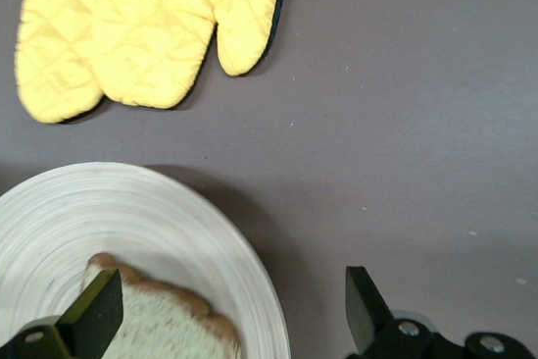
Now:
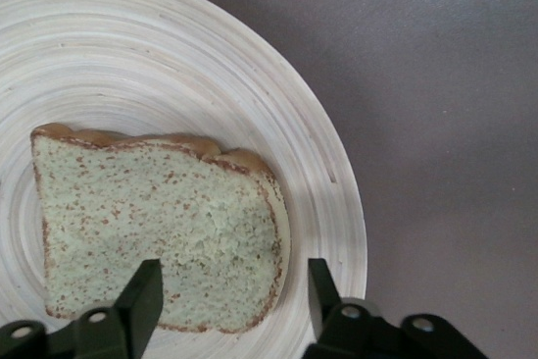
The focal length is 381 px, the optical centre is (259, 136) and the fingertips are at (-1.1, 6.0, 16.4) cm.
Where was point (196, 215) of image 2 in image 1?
[177, 357]
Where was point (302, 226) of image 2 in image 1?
out of view
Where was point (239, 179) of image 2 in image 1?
[214, 340]
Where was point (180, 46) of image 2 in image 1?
[202, 237]
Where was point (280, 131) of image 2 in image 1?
[250, 314]
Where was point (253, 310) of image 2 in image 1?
out of view
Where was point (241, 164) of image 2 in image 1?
[219, 329]
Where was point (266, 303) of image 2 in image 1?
out of view
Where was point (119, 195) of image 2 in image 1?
[130, 323]
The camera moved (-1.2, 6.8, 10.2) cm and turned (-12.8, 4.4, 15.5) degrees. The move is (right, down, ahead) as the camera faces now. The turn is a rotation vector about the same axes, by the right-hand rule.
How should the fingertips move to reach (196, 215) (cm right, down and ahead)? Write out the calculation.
Match in image 1: (177, 357)
Lens distortion: small
With the camera's turn undone = (177, 357) rotated by (12.8, -4.4, -15.5) degrees = (202, 273)
Disparity in y = 273 - 215 = 58 px
Pixels from centre = 273 - 136 = 137 px
Depth = (focal length * move down - pixels from centre * move ahead) / disparity = (381 * 6.8 - 137 * 10.2) / 58 = (2590.8 - 1397.4) / 58 = 1193.4 / 58 = 20.6 cm
Right of the camera = (x - centre x) * depth / focal length = (196 - 259) * 20.6 / 381 = -3.4 cm
Down from the camera = (y - centre y) * depth / focal length = (215 - 136) * 20.6 / 381 = 4.3 cm
From the fingertips = (right, down, depth) - fingertips = (-3.4, 4.3, 20.6) - (-1.1, 6.0, 16.4) = (-2.3, -1.7, 4.2) cm
Between the fingers? no
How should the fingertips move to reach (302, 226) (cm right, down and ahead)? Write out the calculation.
Match in image 1: out of view, so can't triangulate
Depth: about 20.3 cm
Right of the camera = (x - centre x) * depth / focal length = (302 - 259) * 20.3 / 381 = 2.3 cm
Down from the camera = (y - centre y) * depth / focal length = (226 - 136) * 20.3 / 381 = 4.8 cm
From the fingertips = (right, down, depth) - fingertips = (2.3, 4.8, 20.3) - (-1.1, 6.0, 16.4) = (3.4, -1.2, 3.9) cm
Between the fingers? no
